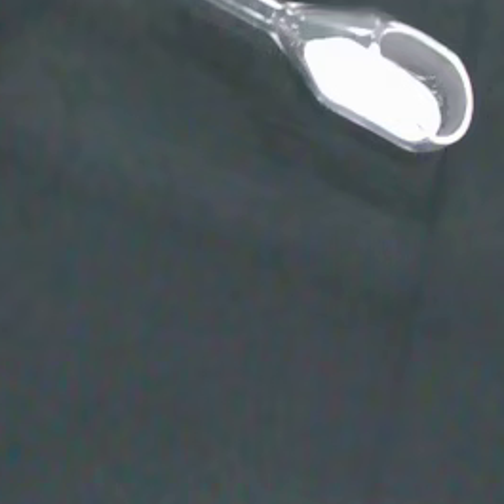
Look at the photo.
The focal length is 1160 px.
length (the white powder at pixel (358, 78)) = 5.0 cm
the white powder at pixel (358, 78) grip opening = 2.0 cm
